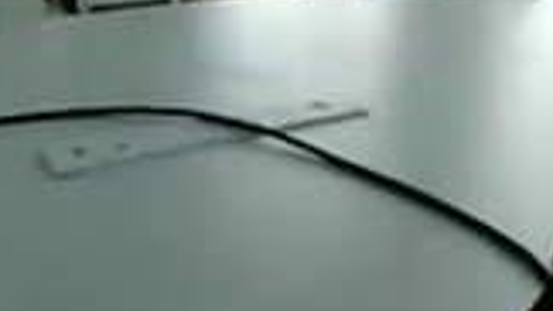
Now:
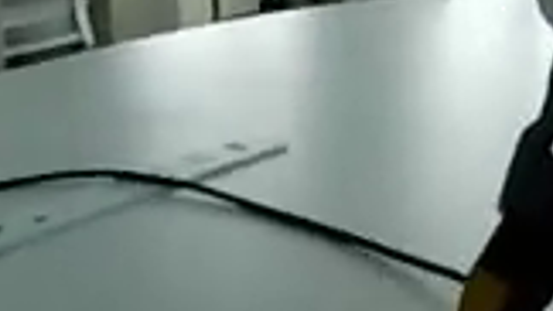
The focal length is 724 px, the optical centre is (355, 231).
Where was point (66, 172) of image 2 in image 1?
[150, 108]
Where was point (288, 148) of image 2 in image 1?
[370, 112]
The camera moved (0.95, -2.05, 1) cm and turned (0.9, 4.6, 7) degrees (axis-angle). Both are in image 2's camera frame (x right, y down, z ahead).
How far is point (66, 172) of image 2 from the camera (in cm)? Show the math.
Match in image 1: (150, 108)
Lens distortion: too large to triangulate
Depth ≈ 59.6 cm
